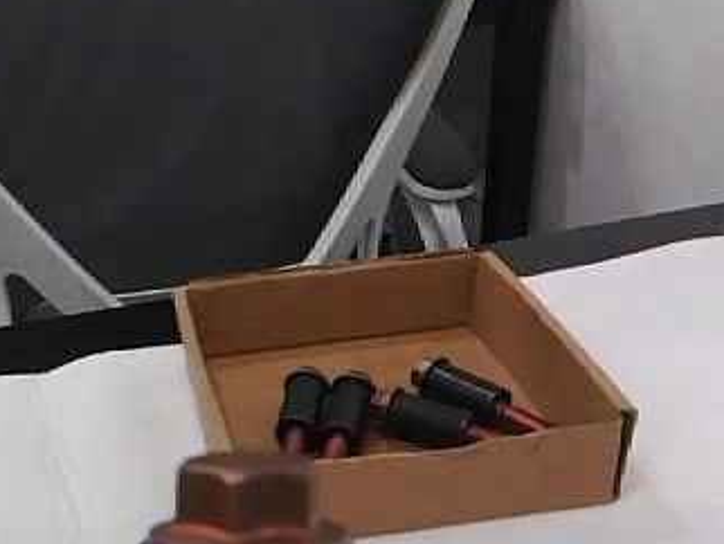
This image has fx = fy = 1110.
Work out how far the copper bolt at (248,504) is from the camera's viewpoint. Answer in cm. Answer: roughly 11.0 centimeters
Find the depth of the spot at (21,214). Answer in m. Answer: roughly 0.745 meters
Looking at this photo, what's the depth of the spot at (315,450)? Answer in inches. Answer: roughly 17.8 inches
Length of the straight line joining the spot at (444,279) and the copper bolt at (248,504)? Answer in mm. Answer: roughly 437 millimeters
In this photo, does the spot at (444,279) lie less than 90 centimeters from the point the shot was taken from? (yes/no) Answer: yes
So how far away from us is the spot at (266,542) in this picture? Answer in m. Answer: roughly 0.108 meters
